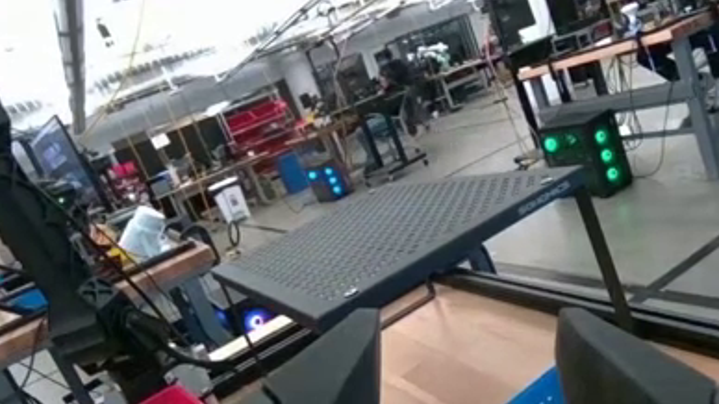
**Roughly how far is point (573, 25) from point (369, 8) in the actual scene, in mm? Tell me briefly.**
The estimated distance from point (369, 8) to point (573, 25) is 1796 mm.

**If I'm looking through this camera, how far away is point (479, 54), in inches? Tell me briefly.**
From where the picture was taken, point (479, 54) is about 189.0 in away.

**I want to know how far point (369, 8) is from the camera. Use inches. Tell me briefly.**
Point (369, 8) has a depth from the camera of 183.9 in.

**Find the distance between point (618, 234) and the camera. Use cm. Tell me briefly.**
Relative to the camera, point (618, 234) sits at a depth of 284.4 cm.

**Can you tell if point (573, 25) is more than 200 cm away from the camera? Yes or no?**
yes

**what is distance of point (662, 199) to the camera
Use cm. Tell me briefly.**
Point (662, 199) sits 302.3 cm from the camera.

